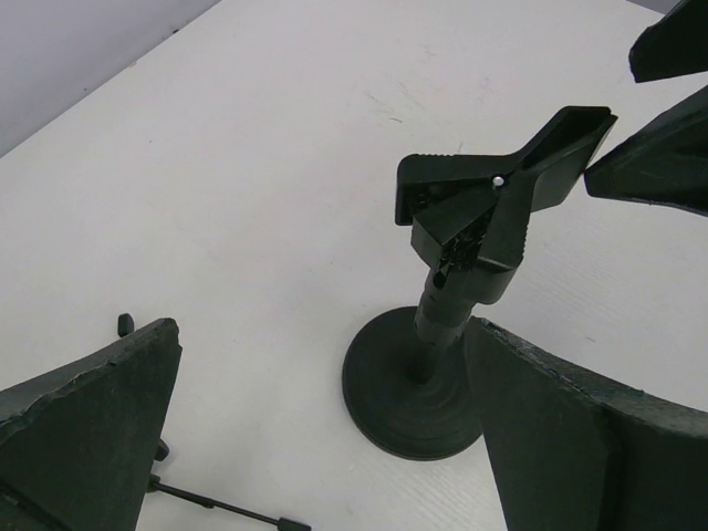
point (68, 24) observed depth:
47.2 centimeters
farther item, point (33, 246) vs point (330, 95):
point (330, 95)
estimated depth of point (168, 146):
46.6 centimeters
deeper object, point (689, 172) vs point (566, 53):
point (566, 53)
measured depth of point (218, 433):
33.9 centimeters
